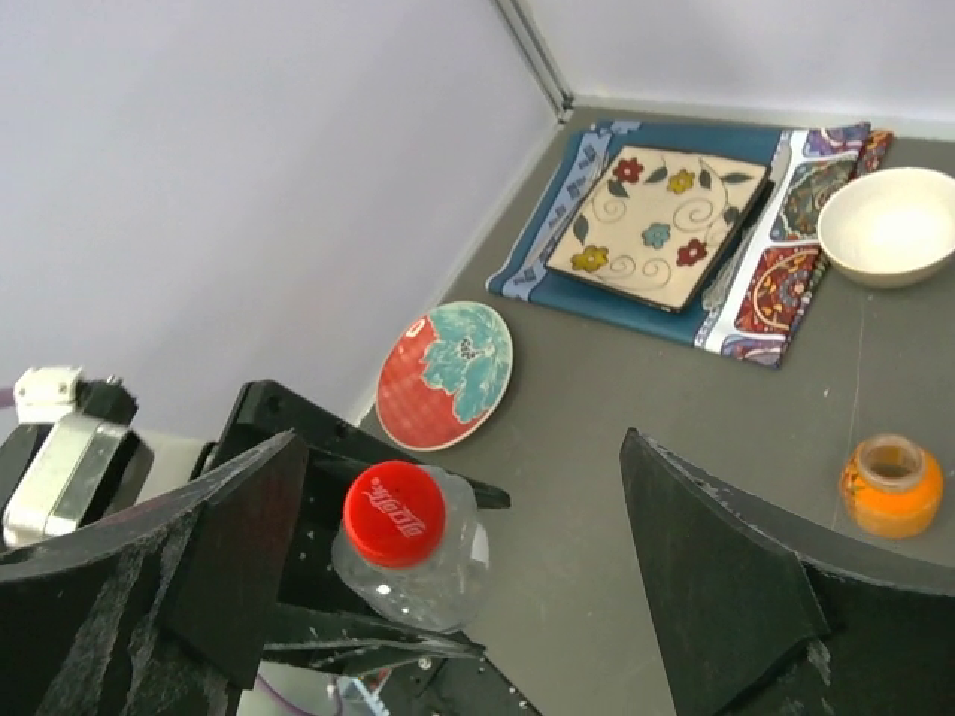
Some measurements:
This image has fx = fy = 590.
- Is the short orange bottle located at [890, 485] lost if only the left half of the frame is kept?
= yes
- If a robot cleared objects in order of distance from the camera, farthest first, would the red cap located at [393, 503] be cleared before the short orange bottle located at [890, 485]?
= no
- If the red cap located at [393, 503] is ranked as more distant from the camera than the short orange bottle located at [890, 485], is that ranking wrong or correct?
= wrong
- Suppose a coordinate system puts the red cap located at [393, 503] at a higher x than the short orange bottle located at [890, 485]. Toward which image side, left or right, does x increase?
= left
